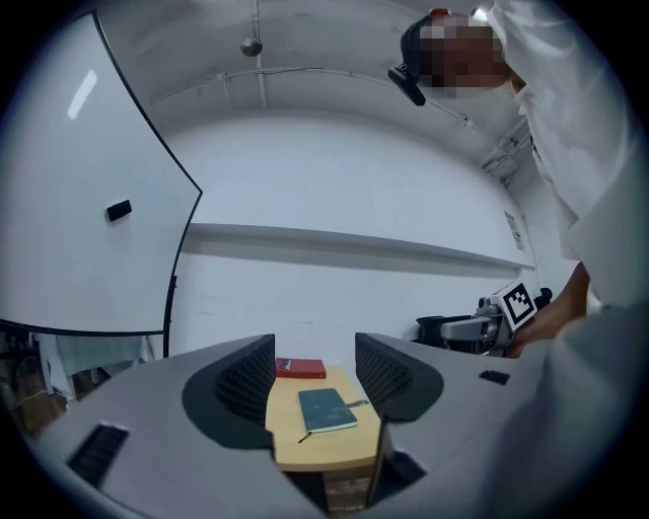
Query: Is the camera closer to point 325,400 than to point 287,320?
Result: Yes
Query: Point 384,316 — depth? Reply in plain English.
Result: Judging by eye, point 384,316 is 0.87 metres from the camera.
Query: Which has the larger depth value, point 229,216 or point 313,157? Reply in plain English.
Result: Between point 229,216 and point 313,157, the object deeper in the scene is point 313,157.
